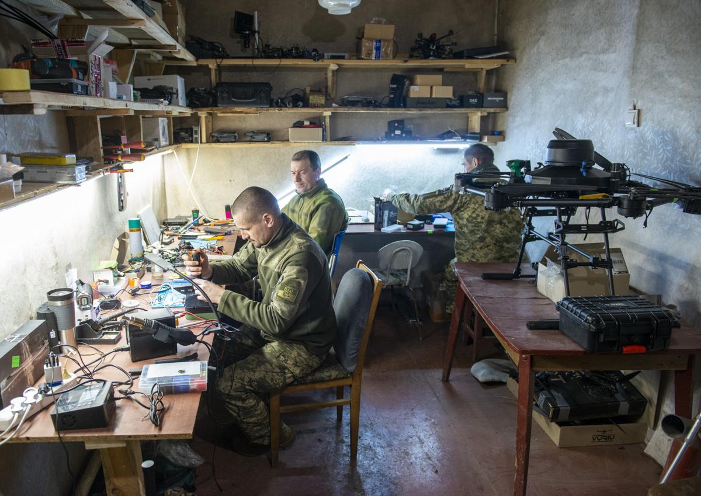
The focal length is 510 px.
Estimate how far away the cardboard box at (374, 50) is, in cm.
448.0
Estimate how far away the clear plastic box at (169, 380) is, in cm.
180.3
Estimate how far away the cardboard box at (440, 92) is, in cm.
467.2
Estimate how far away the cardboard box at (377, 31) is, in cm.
442.2
